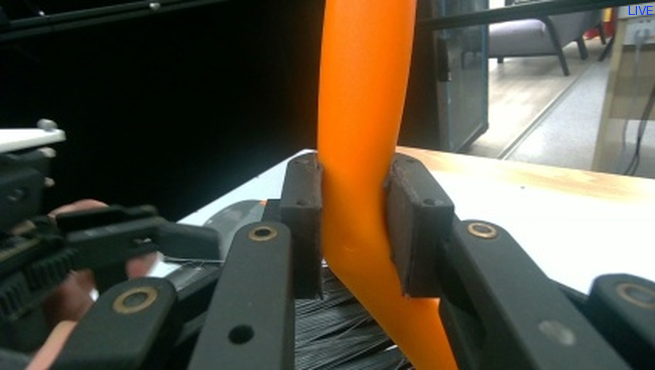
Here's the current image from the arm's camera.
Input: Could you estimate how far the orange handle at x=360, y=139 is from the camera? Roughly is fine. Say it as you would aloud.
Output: Nine centimetres.
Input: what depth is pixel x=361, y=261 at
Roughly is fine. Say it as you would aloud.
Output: Nine centimetres.
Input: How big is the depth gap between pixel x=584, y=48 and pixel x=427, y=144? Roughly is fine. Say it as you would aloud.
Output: One hundred forty-four centimetres.
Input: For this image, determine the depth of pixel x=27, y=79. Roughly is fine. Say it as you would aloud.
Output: Eighty-one centimetres.
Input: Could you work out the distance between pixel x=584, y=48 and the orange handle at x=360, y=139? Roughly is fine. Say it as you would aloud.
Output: Three hundred ninety-two centimetres.
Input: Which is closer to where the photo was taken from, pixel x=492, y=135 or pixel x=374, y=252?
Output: Pixel x=374, y=252.
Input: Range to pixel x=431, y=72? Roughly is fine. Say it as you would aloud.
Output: One hundred forty-one centimetres.
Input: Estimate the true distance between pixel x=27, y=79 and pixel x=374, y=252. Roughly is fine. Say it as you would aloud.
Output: One hundred six centimetres.
